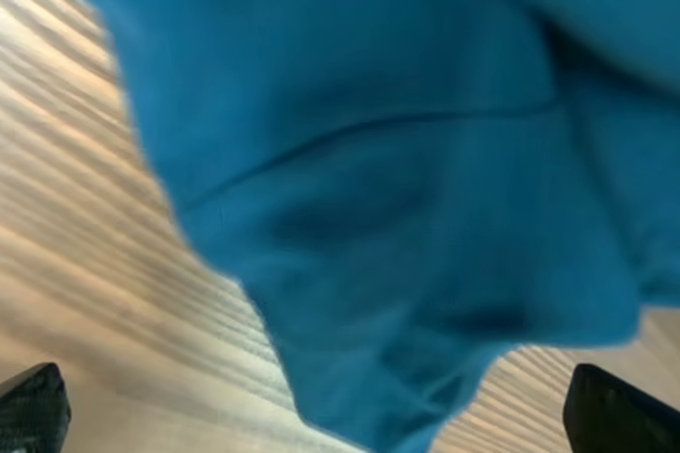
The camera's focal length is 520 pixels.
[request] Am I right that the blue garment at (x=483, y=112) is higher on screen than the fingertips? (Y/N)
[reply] Y
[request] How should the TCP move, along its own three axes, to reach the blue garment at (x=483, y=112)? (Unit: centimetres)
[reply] right: 5.8 cm, up: 2.3 cm, forward: 10.6 cm
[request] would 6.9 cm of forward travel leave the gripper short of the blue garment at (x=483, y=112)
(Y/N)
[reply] Y
